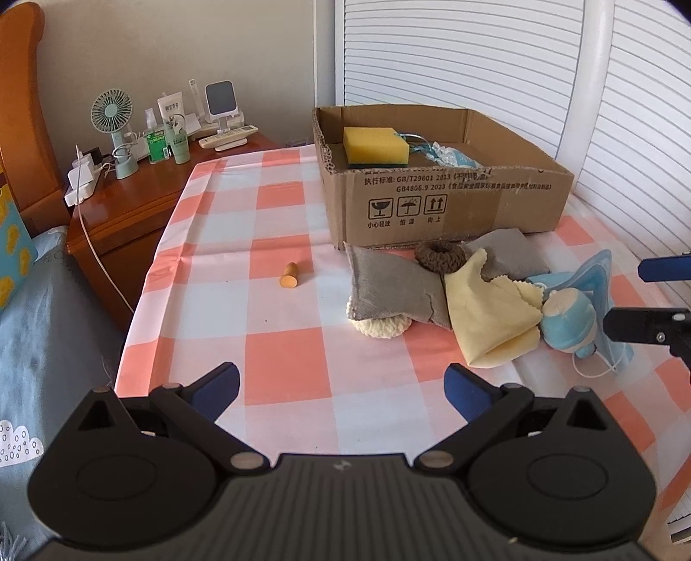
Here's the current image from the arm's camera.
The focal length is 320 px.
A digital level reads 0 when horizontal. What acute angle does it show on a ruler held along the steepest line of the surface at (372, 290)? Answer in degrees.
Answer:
9°
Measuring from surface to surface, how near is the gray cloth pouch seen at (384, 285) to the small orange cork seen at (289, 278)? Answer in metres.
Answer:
0.042 m
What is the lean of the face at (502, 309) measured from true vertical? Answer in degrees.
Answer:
76°
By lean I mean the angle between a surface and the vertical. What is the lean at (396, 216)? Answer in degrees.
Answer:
0°
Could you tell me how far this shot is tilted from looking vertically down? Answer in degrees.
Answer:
45°
